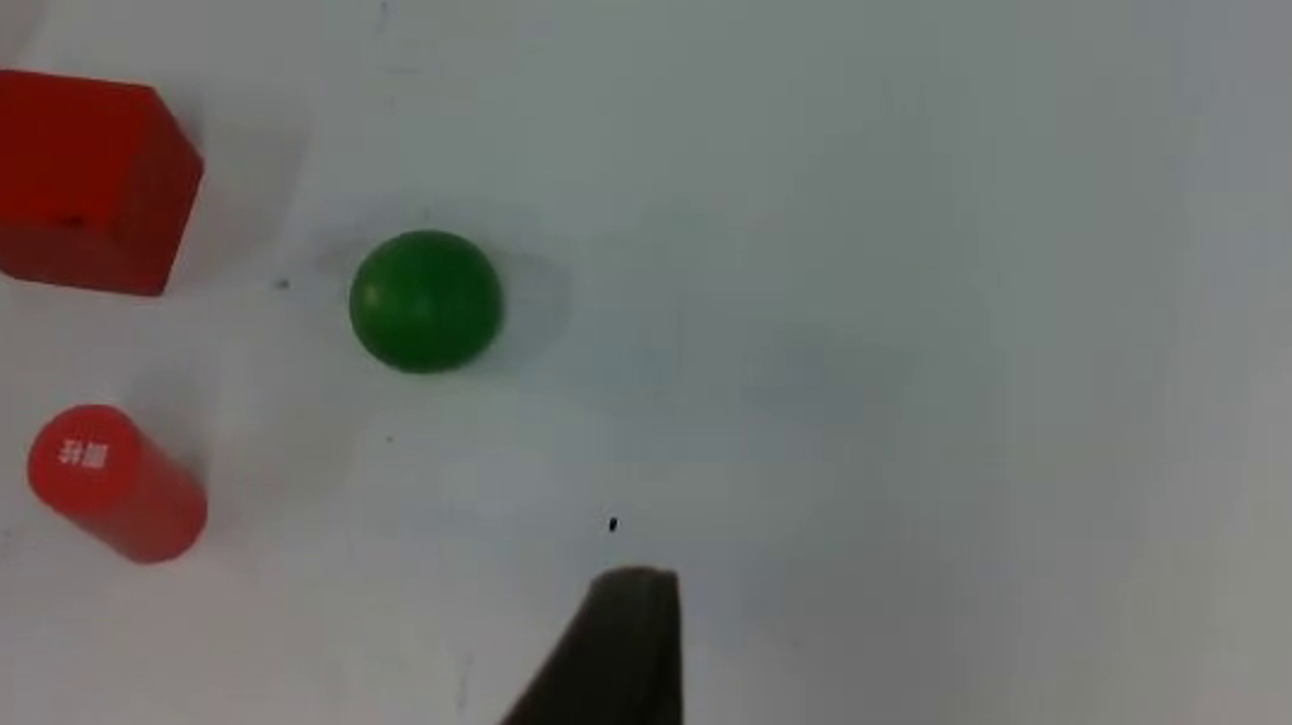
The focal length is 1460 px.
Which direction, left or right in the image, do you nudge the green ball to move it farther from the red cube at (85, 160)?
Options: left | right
right

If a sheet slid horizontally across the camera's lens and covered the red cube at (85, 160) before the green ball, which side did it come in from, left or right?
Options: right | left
left

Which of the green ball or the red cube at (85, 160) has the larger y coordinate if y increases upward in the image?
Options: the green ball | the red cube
the red cube

